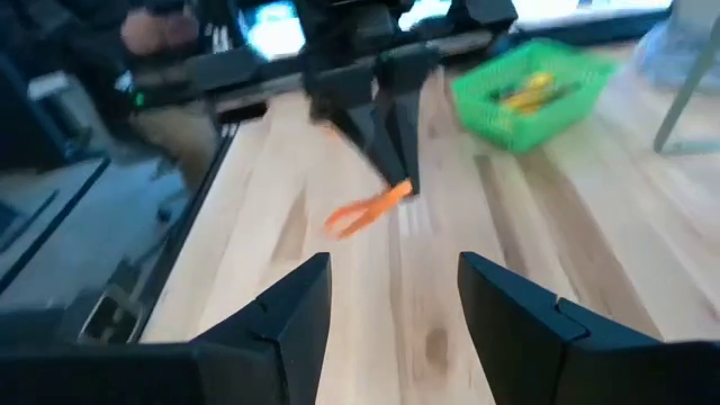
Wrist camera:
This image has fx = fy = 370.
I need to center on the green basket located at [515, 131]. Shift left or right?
right
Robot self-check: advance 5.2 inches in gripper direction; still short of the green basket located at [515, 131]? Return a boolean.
True
